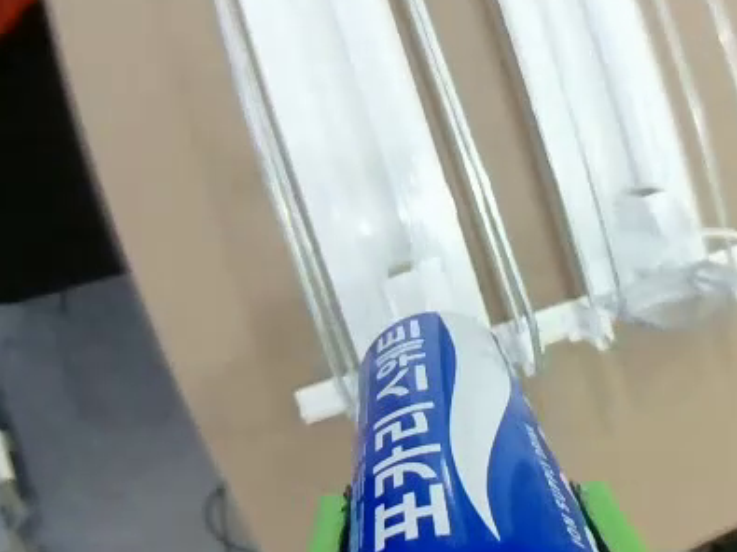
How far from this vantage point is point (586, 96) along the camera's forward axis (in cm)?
30.2

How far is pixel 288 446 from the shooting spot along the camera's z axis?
0.34 meters

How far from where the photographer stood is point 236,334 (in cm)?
32.9

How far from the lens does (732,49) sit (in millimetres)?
301

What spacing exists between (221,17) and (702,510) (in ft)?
1.21

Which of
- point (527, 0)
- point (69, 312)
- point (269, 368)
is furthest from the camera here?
point (69, 312)

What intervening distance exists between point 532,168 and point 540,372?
101 millimetres

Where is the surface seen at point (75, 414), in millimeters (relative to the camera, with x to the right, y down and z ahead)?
(-620, 276, 1307)

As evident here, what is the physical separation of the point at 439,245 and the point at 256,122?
105 millimetres

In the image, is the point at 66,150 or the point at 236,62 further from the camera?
the point at 66,150

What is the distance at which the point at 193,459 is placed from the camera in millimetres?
1302

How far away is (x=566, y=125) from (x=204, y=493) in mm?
1208

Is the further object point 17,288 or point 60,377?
point 60,377

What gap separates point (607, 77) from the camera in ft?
0.99

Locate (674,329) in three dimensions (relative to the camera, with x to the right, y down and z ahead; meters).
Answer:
(0.157, 0.026, 0.321)

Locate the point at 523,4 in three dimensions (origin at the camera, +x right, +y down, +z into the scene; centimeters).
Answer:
(7.0, -13.0, 29.8)

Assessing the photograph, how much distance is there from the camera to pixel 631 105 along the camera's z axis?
0.989ft

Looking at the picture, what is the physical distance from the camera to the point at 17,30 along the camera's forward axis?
2.596 feet

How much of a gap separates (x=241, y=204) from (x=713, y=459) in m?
0.29

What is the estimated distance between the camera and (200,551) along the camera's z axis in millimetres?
1321

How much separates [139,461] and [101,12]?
3.848 feet

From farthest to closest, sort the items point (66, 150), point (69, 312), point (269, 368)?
point (69, 312) → point (66, 150) → point (269, 368)

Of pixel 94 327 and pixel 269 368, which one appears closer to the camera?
pixel 269 368
